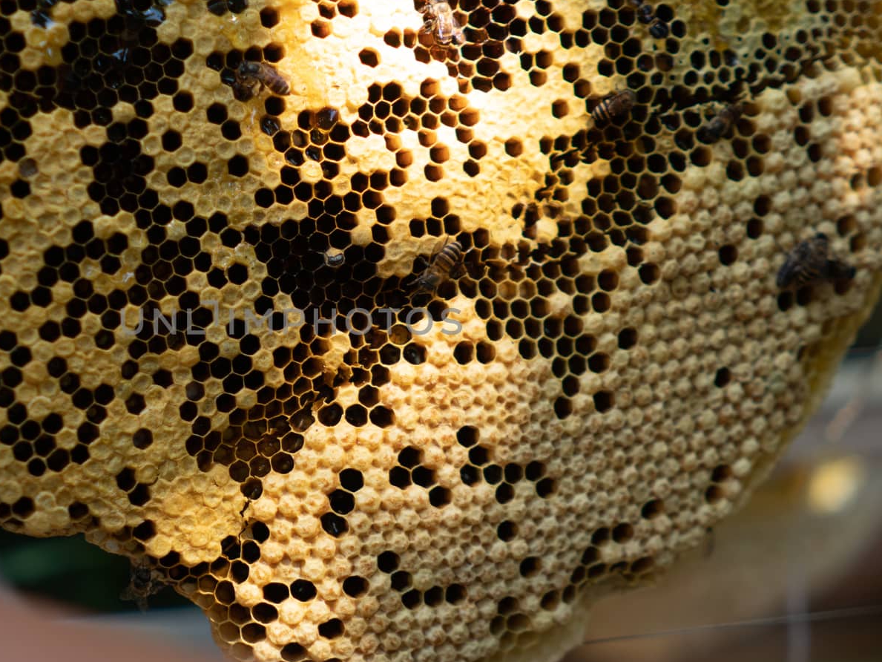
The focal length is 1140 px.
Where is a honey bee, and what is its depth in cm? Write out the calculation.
Position in the image: (812, 264)
Edge pixels: (779, 270), (856, 269)
Apparent size = sqrt((856 - 779)^2 + (270 - 269)^2) = 77 px
Physical size ≈ 1.5 cm
Depth = focal length * physical size / apparent size = 1140 * 1.5 / 77 = 22.2 cm
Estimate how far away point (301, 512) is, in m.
0.21
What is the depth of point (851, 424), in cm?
33.0
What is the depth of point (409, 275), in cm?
21.1
